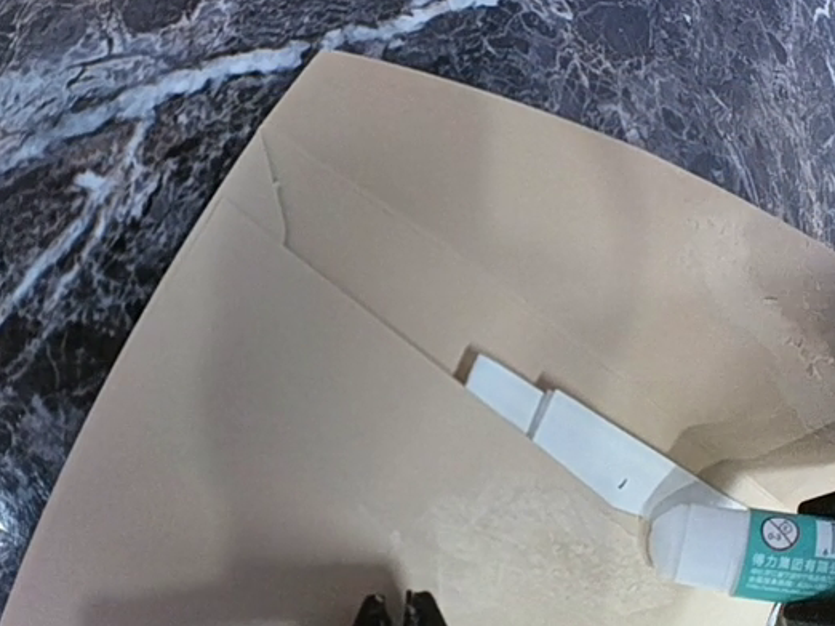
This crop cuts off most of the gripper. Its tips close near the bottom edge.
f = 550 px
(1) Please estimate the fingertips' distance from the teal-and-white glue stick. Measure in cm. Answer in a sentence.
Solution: The distance separating the teal-and-white glue stick from the fingertips is 8.2 centimetres.
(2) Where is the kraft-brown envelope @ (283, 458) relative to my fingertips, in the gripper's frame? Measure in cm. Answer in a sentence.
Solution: You'd move 2.0 centimetres to the left, 2.9 centimetres up and 1.1 centimetres forward.
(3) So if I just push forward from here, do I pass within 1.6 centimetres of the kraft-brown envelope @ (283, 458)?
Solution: No.
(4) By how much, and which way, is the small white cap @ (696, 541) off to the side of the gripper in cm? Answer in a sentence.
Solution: I need to move sideways to line up with the small white cap @ (696, 541), and the move is 7.1 centimetres to the right.
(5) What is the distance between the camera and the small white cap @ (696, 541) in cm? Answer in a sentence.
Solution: The estimated depth of the small white cap @ (696, 541) from the camera is 10.9 centimetres.
